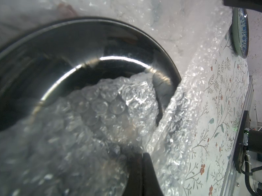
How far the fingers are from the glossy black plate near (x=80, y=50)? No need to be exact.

9 cm.

